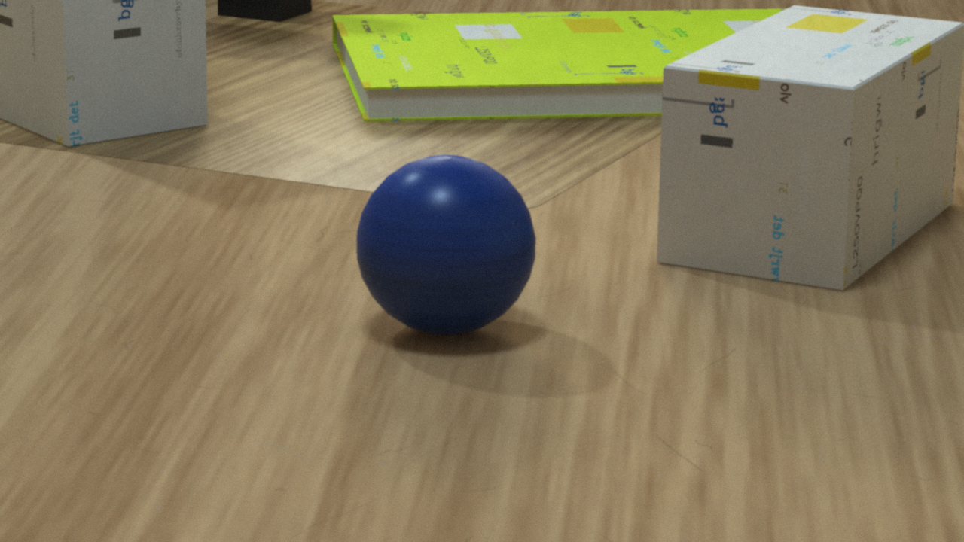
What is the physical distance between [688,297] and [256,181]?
0.21 m

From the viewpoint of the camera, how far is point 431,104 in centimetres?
107.5

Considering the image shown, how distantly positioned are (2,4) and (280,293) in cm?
27.5

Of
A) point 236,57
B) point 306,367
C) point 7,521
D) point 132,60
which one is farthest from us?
point 236,57

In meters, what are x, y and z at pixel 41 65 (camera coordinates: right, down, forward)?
(-0.181, -0.084, 1.028)

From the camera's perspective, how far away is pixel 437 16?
122.0 cm

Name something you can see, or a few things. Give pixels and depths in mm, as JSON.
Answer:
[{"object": "ball", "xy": [446, 245], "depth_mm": 764}, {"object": "book", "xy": [521, 61], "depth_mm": 1122}]

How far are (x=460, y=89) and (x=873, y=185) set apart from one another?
26.3cm

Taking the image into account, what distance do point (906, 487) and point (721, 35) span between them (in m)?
0.54

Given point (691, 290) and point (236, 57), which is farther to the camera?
point (236, 57)

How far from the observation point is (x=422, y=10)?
1.31 metres

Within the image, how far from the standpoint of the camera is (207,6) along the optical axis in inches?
51.79

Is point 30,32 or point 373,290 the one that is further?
point 30,32

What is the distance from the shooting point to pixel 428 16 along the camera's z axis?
4.001ft

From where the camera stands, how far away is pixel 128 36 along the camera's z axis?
1.03 meters

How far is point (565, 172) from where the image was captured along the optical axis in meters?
0.99

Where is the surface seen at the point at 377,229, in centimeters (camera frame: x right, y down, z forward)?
(-3.2, -1.3, 77.4)

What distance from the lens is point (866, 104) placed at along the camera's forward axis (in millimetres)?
840
